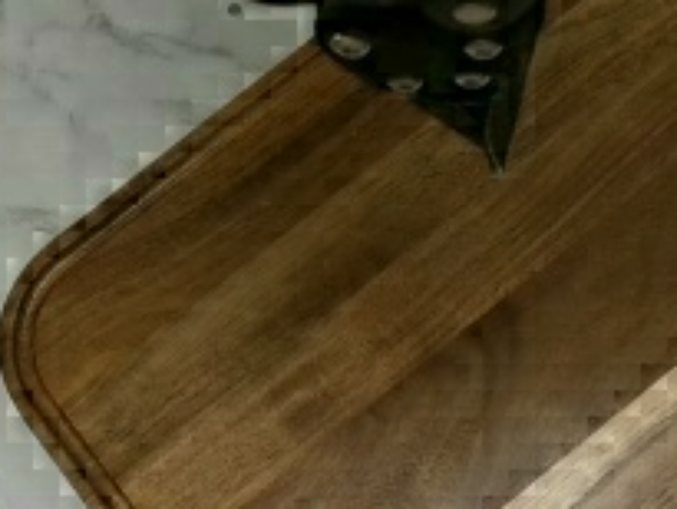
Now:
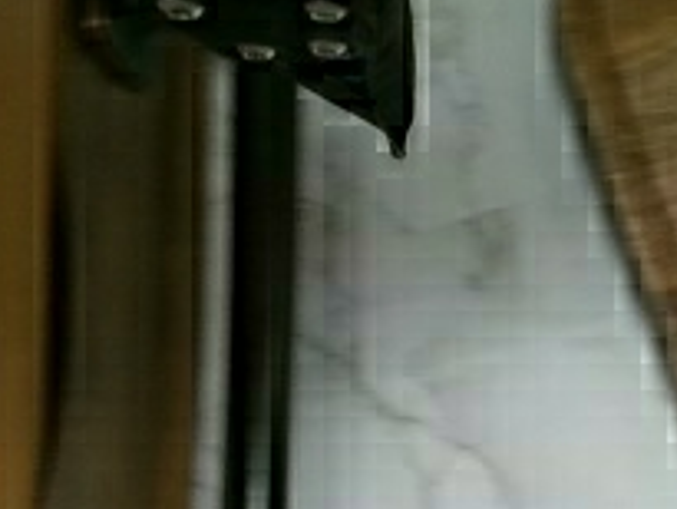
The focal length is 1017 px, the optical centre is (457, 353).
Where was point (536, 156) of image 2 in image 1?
[36, 496]
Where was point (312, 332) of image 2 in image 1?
out of view
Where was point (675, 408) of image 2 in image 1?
out of view
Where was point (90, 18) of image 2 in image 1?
out of view
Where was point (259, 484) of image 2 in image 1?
out of view
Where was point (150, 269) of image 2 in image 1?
out of view
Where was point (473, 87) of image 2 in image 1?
out of view
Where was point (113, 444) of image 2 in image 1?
out of view
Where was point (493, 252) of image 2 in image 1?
out of view
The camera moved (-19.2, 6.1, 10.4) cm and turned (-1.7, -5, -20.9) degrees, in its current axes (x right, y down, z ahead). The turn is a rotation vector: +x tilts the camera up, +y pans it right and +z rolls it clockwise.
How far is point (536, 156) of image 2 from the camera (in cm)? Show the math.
Same point in image 1: (36, 496)
Lens distortion: small
Without the rotation = (36, 496) rotated by (1.7, 5, 20.9) degrees = (119, 324)
Disparity in x = 119 - 536 = -417 px
Pixels from centre = 119 - 457 = -338 px
Depth = (focal length * move right - pixels from centre * move ahead) / disparity = (1017 * (-19.2) - (-338) * 10.4) / (-417) = (-19526.4 - (-3515.2)) / (-417) = -16011.2 / (-417) = 38.4 cm
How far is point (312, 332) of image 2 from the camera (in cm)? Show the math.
Same point in image 1: out of view, so can't triangulate
Estimated depth ≈ 38.5 cm
